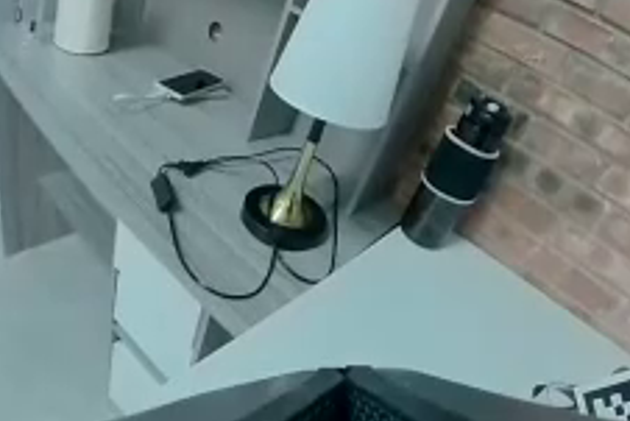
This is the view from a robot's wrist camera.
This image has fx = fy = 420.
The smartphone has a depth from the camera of 87.4 cm.
